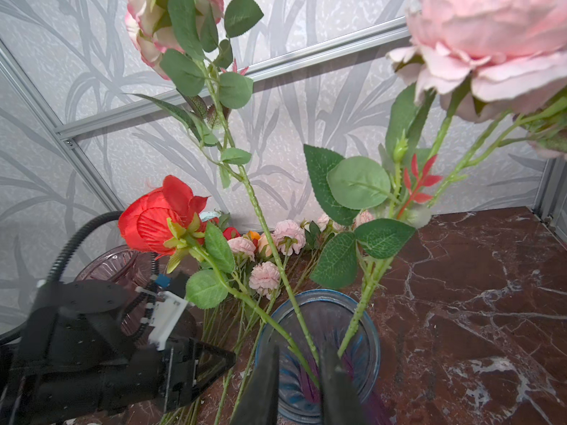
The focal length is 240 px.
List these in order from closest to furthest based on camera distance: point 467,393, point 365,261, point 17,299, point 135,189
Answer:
1. point 365,261
2. point 467,393
3. point 17,299
4. point 135,189

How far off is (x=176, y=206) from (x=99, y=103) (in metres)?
0.651

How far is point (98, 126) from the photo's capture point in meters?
0.693

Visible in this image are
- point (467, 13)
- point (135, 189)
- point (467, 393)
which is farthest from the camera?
point (135, 189)

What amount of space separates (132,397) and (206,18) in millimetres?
354

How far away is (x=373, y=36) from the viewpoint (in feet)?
1.409

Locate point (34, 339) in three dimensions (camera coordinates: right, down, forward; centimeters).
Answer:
(-20.8, 10.0, 21.3)

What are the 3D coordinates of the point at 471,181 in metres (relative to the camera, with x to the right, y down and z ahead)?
(0.436, -0.067, 0.538)

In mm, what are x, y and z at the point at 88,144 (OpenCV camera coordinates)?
(-579, -191, 759)

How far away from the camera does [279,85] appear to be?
540mm

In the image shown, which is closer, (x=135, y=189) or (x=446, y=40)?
(x=446, y=40)

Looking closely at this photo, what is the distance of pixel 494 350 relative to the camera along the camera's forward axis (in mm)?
332

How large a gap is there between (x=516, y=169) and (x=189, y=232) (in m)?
0.661

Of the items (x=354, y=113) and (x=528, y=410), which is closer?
(x=528, y=410)

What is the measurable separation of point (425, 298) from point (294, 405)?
1.156 feet

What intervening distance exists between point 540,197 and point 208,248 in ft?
2.268

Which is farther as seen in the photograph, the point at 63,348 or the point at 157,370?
the point at 157,370

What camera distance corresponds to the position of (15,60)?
26.03 inches

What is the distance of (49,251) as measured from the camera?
713mm

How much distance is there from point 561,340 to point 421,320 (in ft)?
0.573

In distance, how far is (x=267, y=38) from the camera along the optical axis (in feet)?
1.628

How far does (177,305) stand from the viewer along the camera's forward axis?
321mm

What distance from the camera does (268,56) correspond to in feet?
1.684
